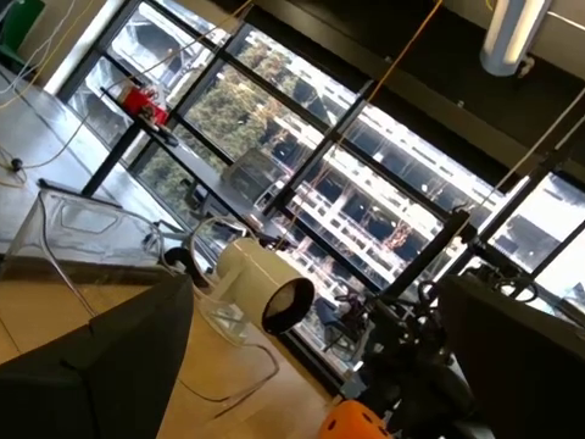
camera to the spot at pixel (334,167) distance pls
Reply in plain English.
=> Its depth is about 329 centimeters.
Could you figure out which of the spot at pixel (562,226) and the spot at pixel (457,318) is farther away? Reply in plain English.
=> The spot at pixel (562,226) lies farther out.
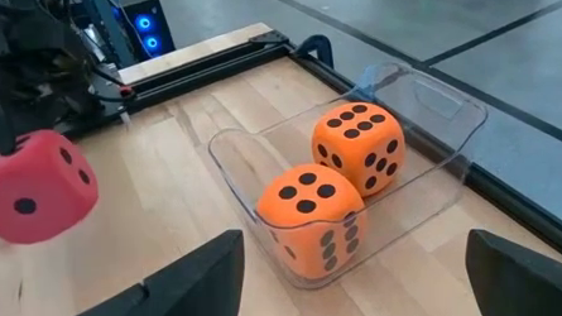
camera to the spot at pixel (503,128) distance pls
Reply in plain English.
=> Its depth is about 182 centimeters.
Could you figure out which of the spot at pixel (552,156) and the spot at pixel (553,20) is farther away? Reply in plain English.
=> The spot at pixel (553,20) lies farther out.
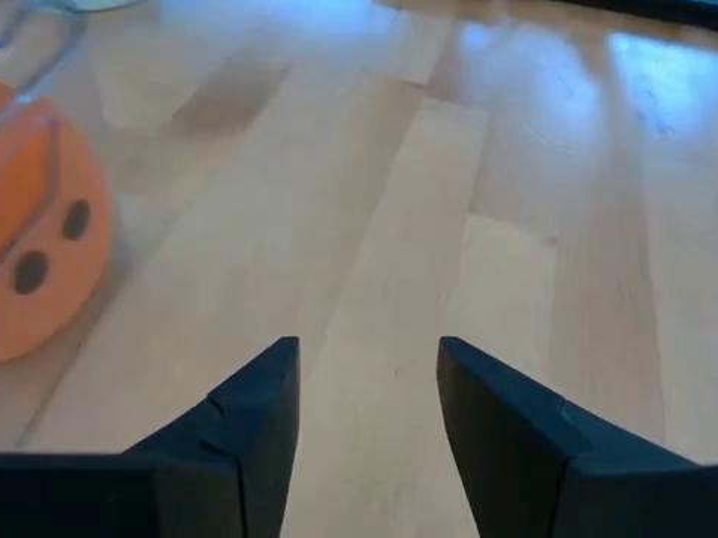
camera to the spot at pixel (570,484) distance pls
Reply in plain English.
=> Its depth is about 6 centimeters.
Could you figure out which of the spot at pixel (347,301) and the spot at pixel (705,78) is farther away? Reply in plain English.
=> The spot at pixel (705,78) lies farther out.
